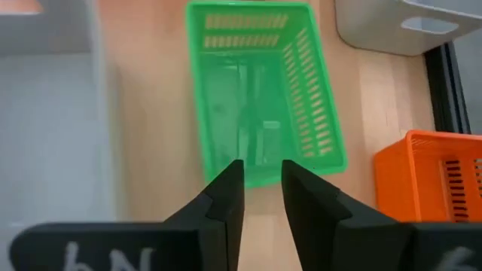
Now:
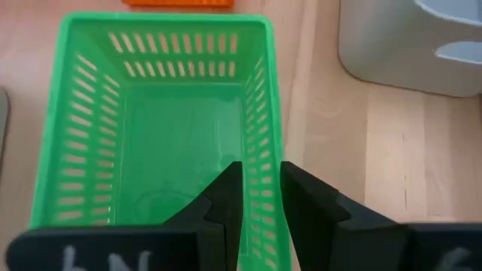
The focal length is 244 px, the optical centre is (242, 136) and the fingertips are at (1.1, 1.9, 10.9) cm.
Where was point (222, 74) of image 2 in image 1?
[267, 44]
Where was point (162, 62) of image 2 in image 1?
[231, 36]
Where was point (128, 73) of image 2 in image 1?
[204, 45]
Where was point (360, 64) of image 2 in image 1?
[353, 35]
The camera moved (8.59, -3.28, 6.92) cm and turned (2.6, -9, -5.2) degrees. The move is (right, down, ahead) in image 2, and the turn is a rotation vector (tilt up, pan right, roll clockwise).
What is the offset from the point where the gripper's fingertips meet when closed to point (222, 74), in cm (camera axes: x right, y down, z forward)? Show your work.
Same point in image 1: (267, 44)
Lens distortion: small
With the camera's turn undone = (267, 44) rotated by (-2.6, 9, 5.2) degrees = (314, 58)
Disparity in x = 314 - 222 = 92 px
Pixels from centre = 314 - 242 = 72 px
Depth = (focal length × move right - pixels from centre × move ahead) / disparity = (244 × 8.59 - 72 × 6.92) / 92 = (2095.96 - 498.24) / 92 = 1597.72 / 92 = 17.4 cm
Right of the camera = (x - centre x) × depth / focal length = (222 - 242) × 17.4 / 244 = -1.4 cm
Down from the camera = (y - centre y) × depth / focal length = (74 - 136) × 17.4 / 244 = -4.4 cm
Offset = (right, down, depth) - fingertips = (-1.4, -4.4, 17.4) - (1.1, 1.9, 10.9) = (-2.5, -6.3, 6.5) cm
Between the fingers? no
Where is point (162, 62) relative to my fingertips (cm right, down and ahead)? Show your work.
Same point in image 1: (231, 36)
Lens distortion: small
With the camera's turn undone = (231, 36) rotated by (-2.6, 9, 5.2) degrees = (278, 49)
Disparity in x = 278 - 162 = 116 px
Pixels from centre = 278 - 242 = 36 px
Depth = (focal length × move right - pixels from centre × move ahead) / disparity = (244 × 8.59 - 36 × 6.92) / 116 = (2095.96 - 249.12) / 116 = 1846.84 / 116 = 15.9 cm
Right of the camera = (x - centre x) × depth / focal length = (162 - 242) × 15.9 / 244 = -5.2 cm
Down from the camera = (y - centre y) × depth / focal length = (62 - 136) × 15.9 / 244 = -4.8 cm
Offset = (right, down, depth) - fingertips = (-5.2, -4.8, 15.9) - (1.1, 1.9, 10.9) = (-6.3, -6.7, 5.0) cm
Between the fingers? no
